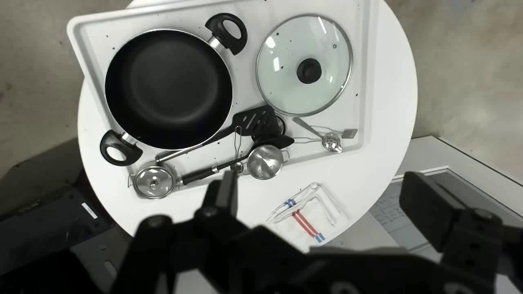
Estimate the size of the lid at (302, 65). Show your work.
Real size ≈ 25.0 cm
Edge pixels: (278, 111), (328, 19)
Size in the image = √((328 - 278)² + (111 - 19)²) = 105 px
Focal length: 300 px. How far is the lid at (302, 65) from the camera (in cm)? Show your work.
Depth = focal length × real size / size in the image = 300 × 25.0 / 105 = 71.4 cm
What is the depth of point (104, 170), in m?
0.741
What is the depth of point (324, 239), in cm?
104.0
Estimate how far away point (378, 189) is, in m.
0.994
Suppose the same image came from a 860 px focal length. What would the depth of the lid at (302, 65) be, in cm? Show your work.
Depth = focal length × real size / size in the image = 860 × 25.0 / 105 = 204.8 cm
